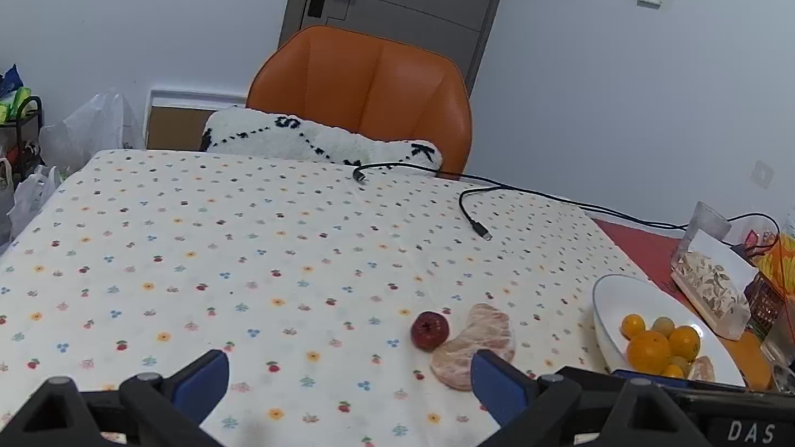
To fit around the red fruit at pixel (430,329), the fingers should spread 1 inch.
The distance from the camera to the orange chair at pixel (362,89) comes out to 33 inches.
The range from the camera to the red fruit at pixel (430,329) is 10 inches.
